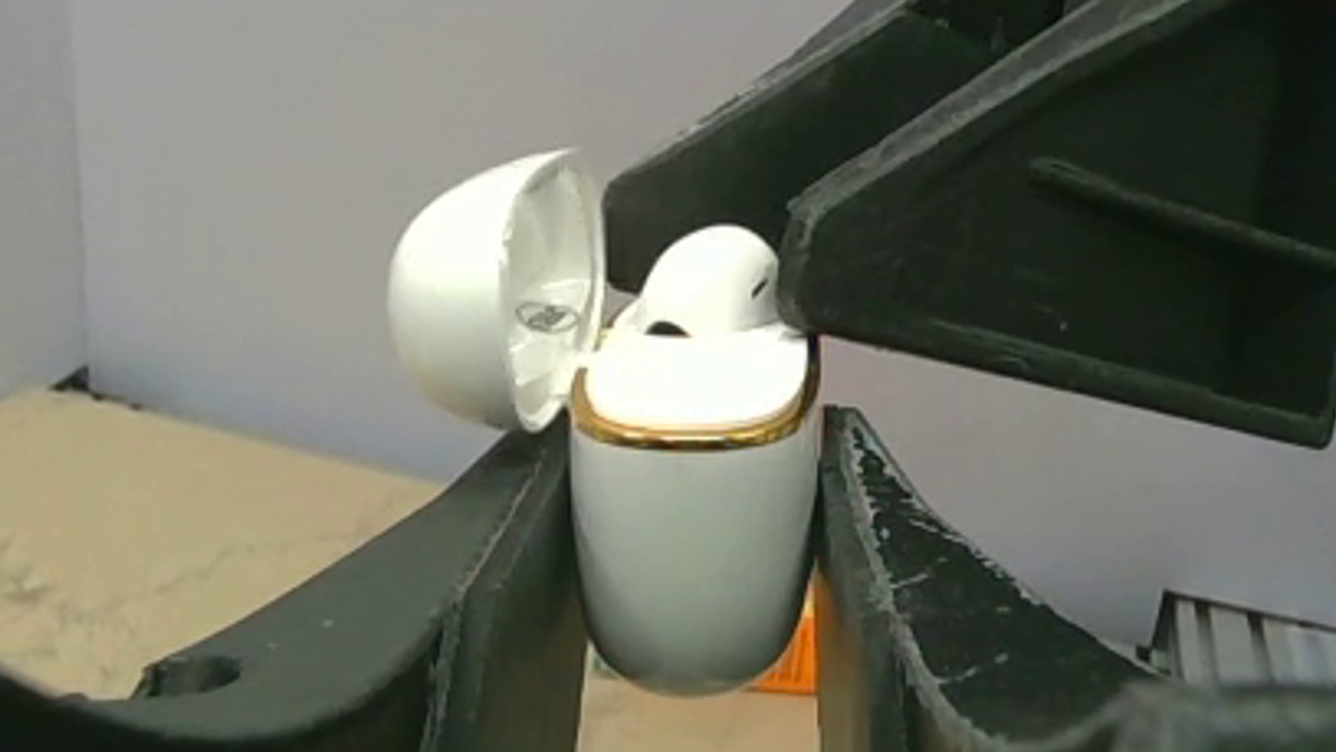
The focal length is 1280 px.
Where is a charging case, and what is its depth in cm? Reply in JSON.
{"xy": [690, 425], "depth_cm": 10.9}
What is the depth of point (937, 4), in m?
0.190
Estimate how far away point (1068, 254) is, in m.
0.155
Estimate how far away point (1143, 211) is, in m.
0.159
